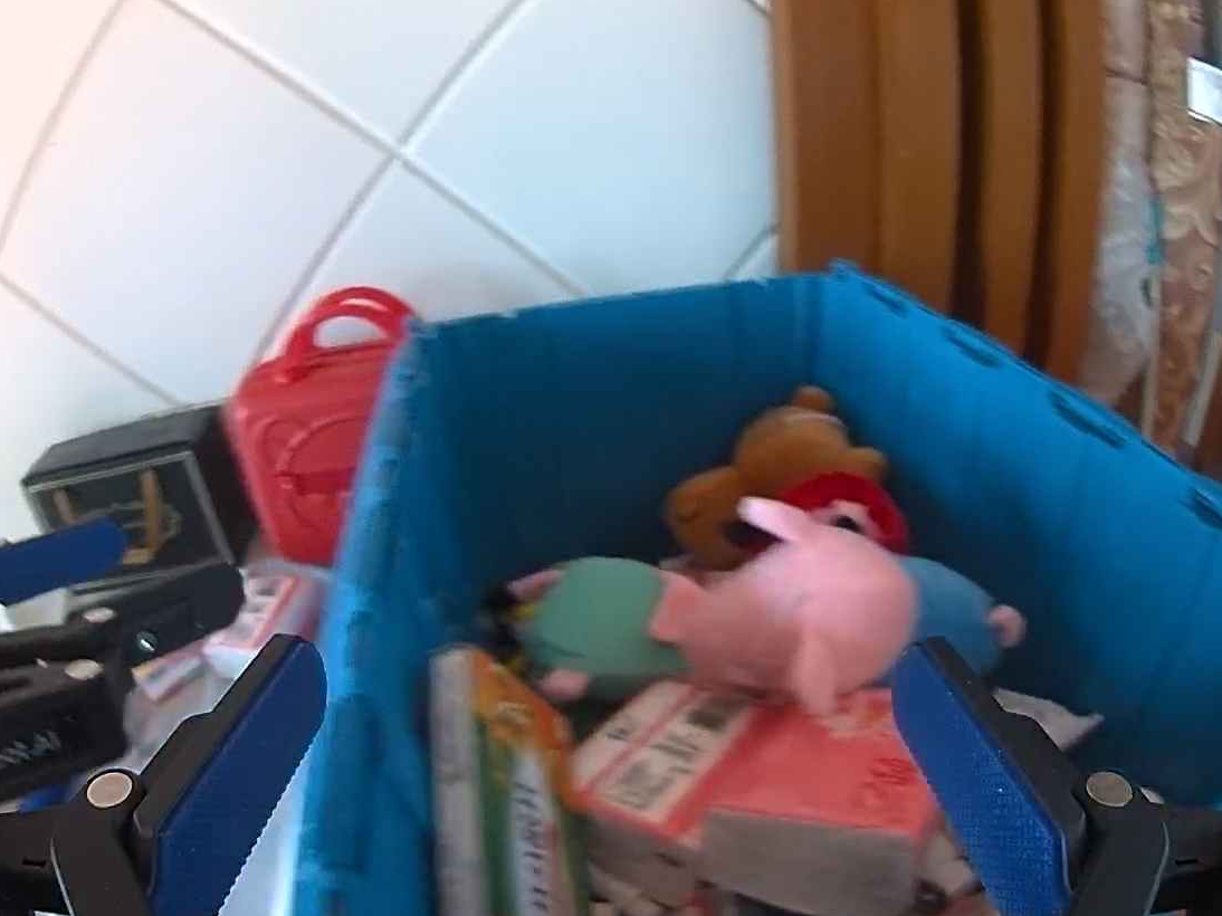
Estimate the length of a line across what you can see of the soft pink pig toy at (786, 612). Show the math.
Actual size ≈ 8.5 cm
Edge pixels: (757, 688), (822, 522)
Apparent size = √((822 − 757)² + (688 − 522)²) = 178 px
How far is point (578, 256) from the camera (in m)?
0.812
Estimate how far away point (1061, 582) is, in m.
0.343
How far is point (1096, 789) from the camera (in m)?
0.062
